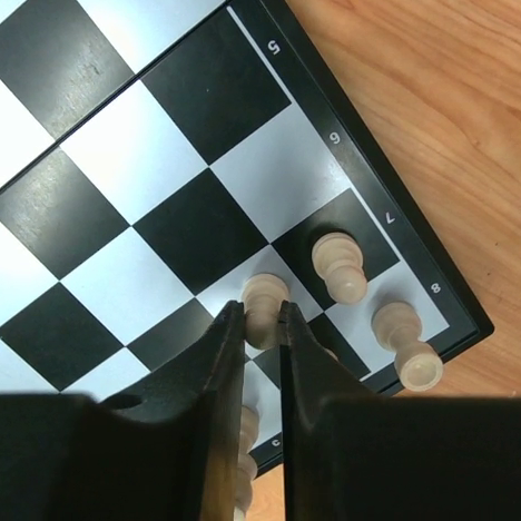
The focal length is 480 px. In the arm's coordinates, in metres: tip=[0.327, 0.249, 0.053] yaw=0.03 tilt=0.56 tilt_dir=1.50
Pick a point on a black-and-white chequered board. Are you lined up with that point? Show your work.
Black-and-white chequered board: at (98, 150)
Where the gripper would land: (263, 306)
Offset right in the picture ≈ -0.049 m
Offset up in the picture ≈ 0.049 m
Picture right, in the arm's axes = (cos(yaw), sin(yaw)) = (cos(0.03), sin(0.03)) = (1.000, 0.030)
Picture up, in the arm's axes = (-sin(yaw), cos(yaw)) = (-0.030, 1.000)
Move = offset right × picture right + offset up × picture up = -0.049 × (1.000, 0.030) + 0.049 × (-0.030, 1.000) = (-0.050, 0.048) m
Goal = tip + move = (0.327, 0.249) + (-0.050, 0.048) = (0.277, 0.297) m
Distance to move = √((-0.050)² + 0.048²) = 0.069 m
Lined up (within 0.02 m)? 0.069 ≥ 0.02, so no
